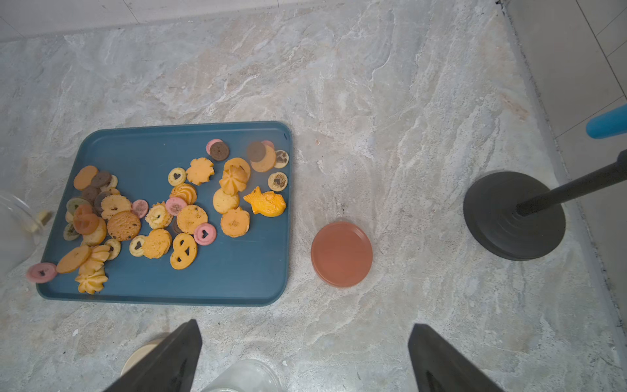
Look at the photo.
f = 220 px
I'd like to know the width of the orange lid at x=340, y=247.
Answer: 3.2 inches
